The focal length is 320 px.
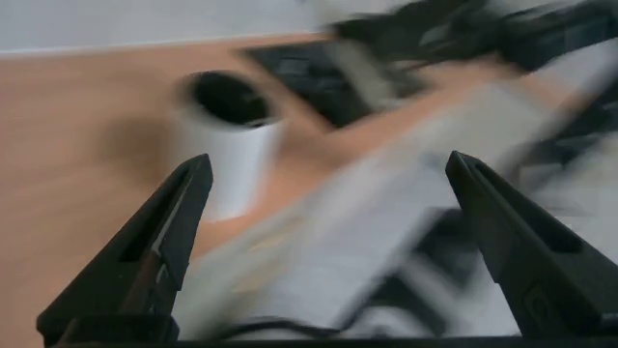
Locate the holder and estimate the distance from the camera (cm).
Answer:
(227,135), 41.8 cm

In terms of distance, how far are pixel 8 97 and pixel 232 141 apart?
0.44 meters

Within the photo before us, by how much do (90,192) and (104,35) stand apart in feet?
1.60

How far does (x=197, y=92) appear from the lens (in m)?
0.43

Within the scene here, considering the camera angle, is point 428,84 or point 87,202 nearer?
point 87,202

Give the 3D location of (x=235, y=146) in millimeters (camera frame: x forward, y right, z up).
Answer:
(440, -104, 43)

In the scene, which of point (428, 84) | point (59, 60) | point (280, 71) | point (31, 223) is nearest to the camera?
point (31, 223)

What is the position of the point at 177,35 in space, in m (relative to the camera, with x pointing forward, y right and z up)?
(0.895, -0.382, 0.410)

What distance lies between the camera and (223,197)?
0.52m

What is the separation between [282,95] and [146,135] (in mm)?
385

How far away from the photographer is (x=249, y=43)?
97.6 centimetres

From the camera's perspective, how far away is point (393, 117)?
1.03m

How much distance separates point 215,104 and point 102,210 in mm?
236

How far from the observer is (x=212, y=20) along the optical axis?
0.96m

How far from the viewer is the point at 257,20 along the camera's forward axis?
1082 mm

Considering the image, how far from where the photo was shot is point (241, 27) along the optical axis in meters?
1.04

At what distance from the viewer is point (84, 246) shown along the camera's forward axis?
42.5cm

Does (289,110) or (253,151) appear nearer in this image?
(253,151)
